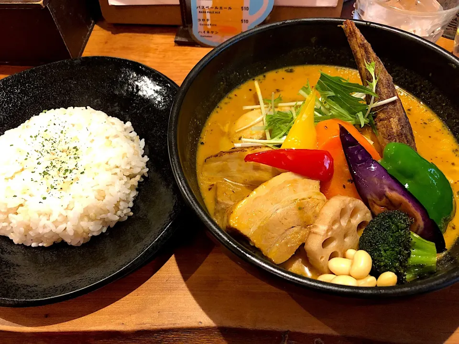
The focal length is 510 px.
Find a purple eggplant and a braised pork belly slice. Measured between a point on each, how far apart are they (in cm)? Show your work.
Purple eggplant: pixel (386, 190), depth ≈ 31.5 cm
Braised pork belly slice: pixel (277, 215), depth ≈ 31.0 cm
Difference across the image ≈ 7.0 cm
Depth difference = 31.5 − 31.0 = 0.5 cm
Total distance = √(difference across the image² + depth difference²) = √(7.0² + 0.5²) = 7.0 cm
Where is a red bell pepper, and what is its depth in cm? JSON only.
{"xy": [297, 161], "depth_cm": 32.5}
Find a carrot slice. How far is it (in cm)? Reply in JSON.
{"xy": [339, 158], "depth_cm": 34.2}
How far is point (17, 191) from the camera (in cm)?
39.7
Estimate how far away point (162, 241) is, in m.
0.354
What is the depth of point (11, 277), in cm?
35.6
